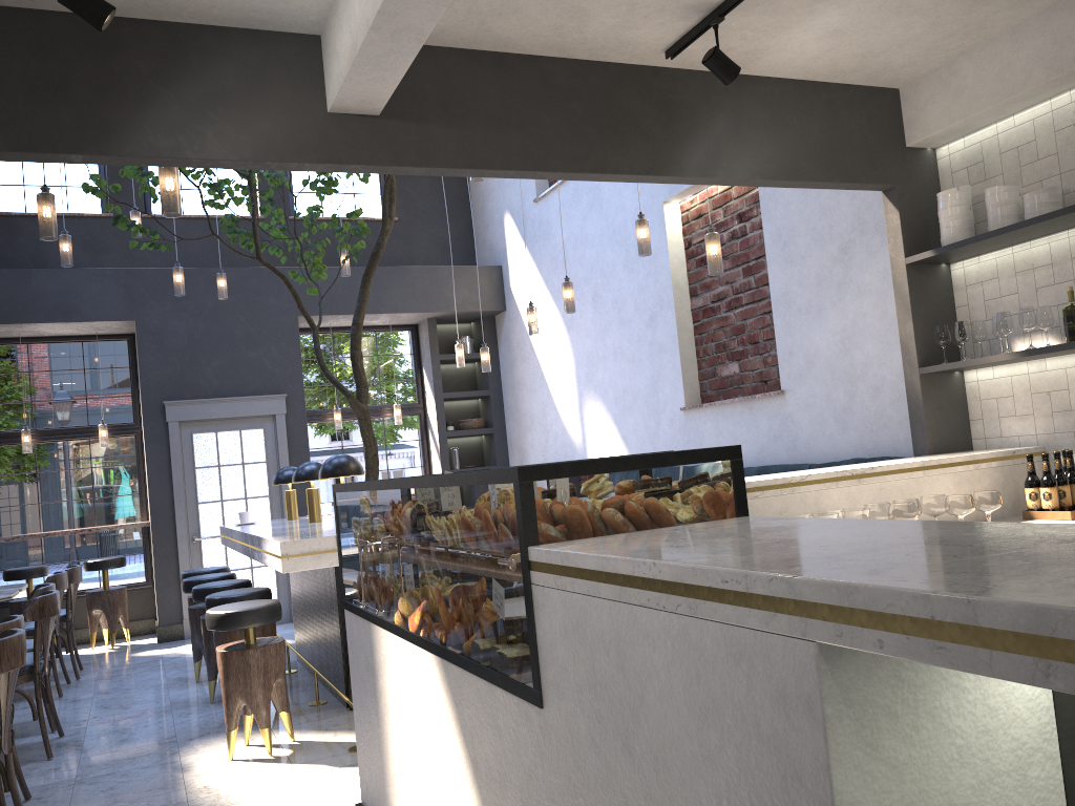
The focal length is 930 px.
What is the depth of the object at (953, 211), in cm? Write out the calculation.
Edge pixels: (938, 215), (972, 211)
Actual size ≈ 16.6 cm
Size in pixels = sqrt((972 - 938)^2 + (215 - 211)^2) = 34 px
Distance = focal length * actual size / size in pixels = 930 * 16.6 / 34 = 454.1 cm
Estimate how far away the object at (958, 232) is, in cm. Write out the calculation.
Edge pixels: (940, 234), (975, 232)
Actual size ≈ 16.6 cm
Size in pixels = sqrt((975 - 940)^2 + (234 - 232)^2) = 35 px
Distance = focal length * actual size / size in pixels = 930 * 16.6 / 35 = 441.1 cm
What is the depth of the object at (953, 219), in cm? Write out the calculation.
Edge pixels: (938, 219), (973, 215)
Actual size ≈ 16.8 cm
Size in pixels = sqrt((973 - 938)^2 + (219 - 215)^2) = 35 px
Distance = focal length * actual size / size in pixels = 930 * 16.8 / 35 = 446.4 cm
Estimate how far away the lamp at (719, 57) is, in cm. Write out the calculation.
Edge pixels: (712, 26), (738, 75)
Actual size ≈ 21.7 cm
Size in pixels = sqrt((738 - 712)^2 + (75 - 26)^2) = 55 px
Distance = focal length * actual size / size in pixels = 930 * 21.7 / 55 = 366.9 cm
